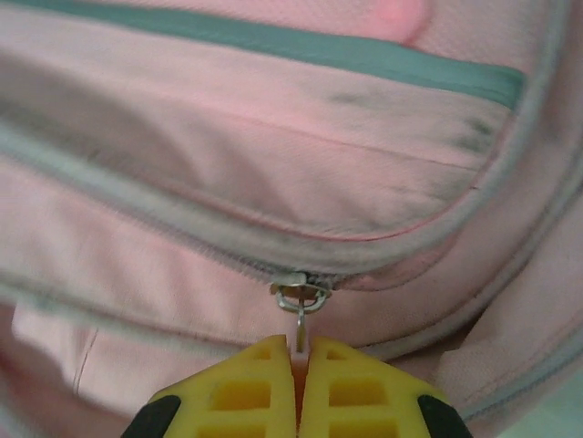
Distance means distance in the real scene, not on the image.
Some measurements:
(1) How far is the spot at pixel <524, 335> away from the spot at pixel <295, 77>? A rough figure will do.
Solution: 83 millimeters
(2) What's the spatial distance between the slider at <301, 294> and the spot at pixel <463, 328>? A rough figure will do.
Solution: 45 millimeters
(3) Is the separation between the spot at pixel <123, 265> and the camera under 220 millimeters? Answer yes or no.
Solution: Yes
(4) At what distance from the camera does the slider at <301, 294> appear? A rough figure will do.
Solution: 92 millimeters
(5) So how far away from us is the spot at pixel <463, 328> in this picture? A rough figure will do.
Solution: 95 millimeters
